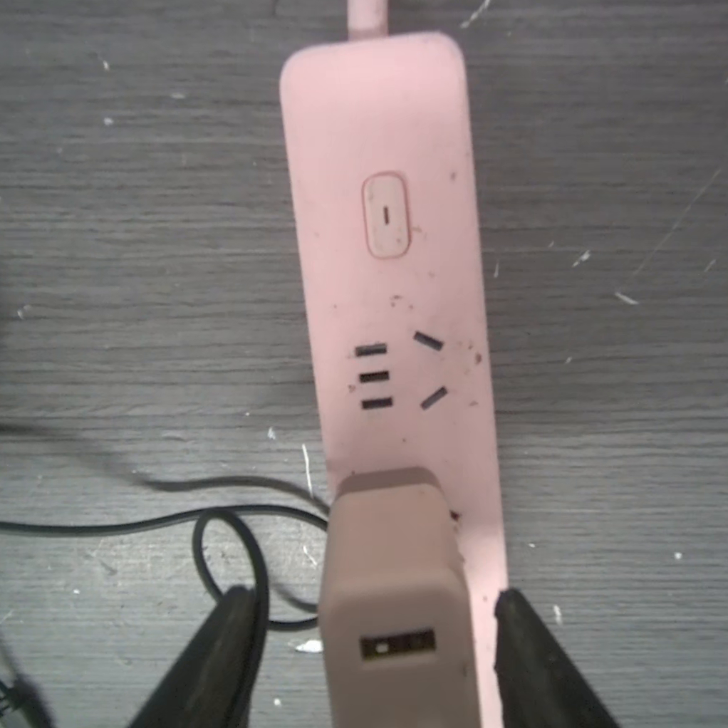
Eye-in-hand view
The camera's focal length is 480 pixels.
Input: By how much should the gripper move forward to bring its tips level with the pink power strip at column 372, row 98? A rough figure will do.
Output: 0.06 m
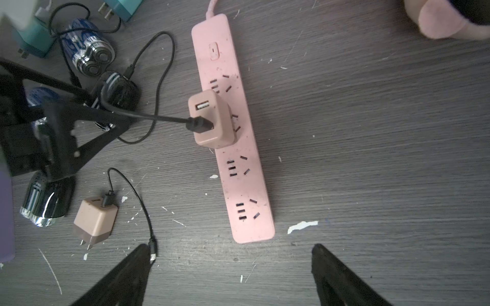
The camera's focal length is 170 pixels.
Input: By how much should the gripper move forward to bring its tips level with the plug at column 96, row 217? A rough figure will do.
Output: 0.10 m
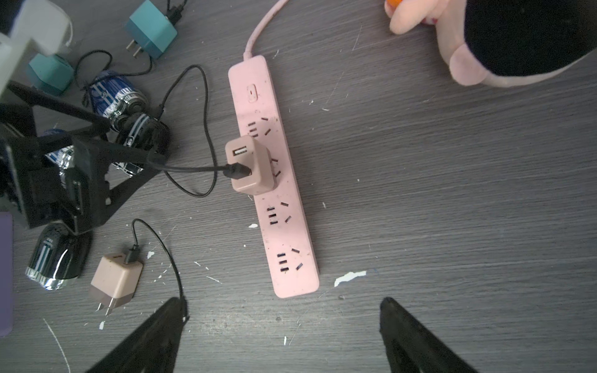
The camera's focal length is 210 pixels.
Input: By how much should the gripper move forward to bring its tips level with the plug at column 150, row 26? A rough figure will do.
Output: 0.24 m
